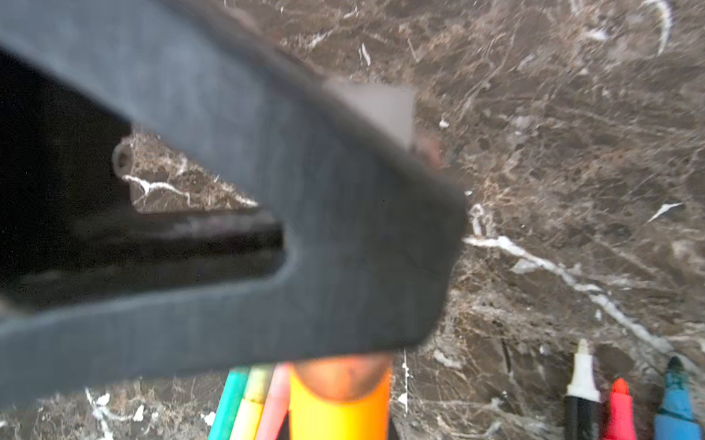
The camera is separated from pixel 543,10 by 28 cm.
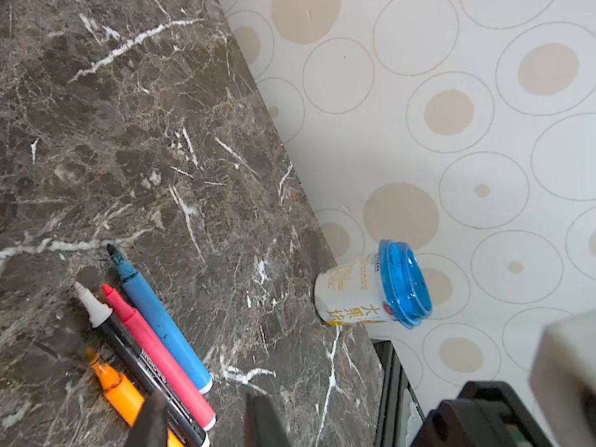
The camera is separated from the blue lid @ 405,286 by 48 cm.
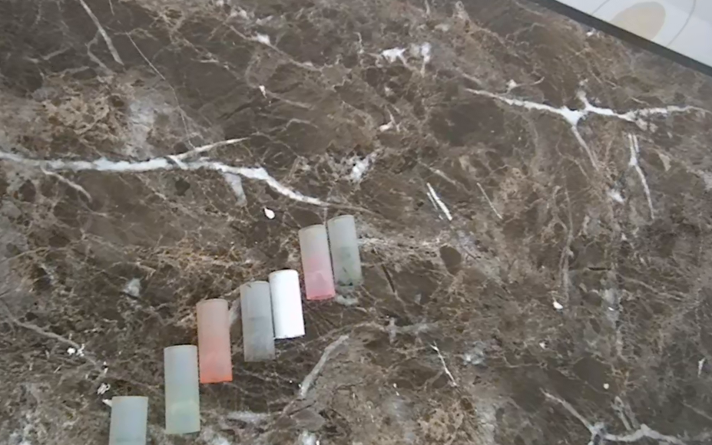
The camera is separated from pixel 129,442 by 20 cm.
